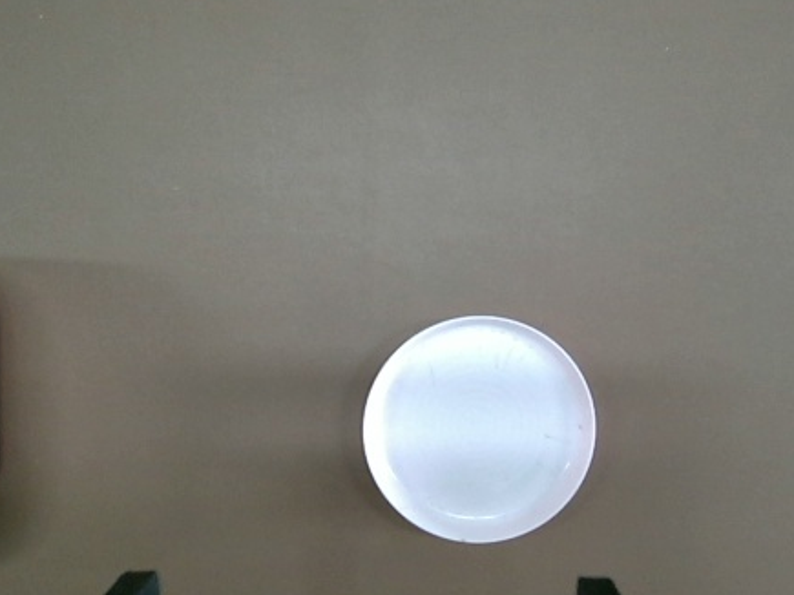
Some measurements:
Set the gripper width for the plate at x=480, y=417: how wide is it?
Something like 18.5 cm.

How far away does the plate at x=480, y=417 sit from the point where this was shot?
57.6 cm, roughly.

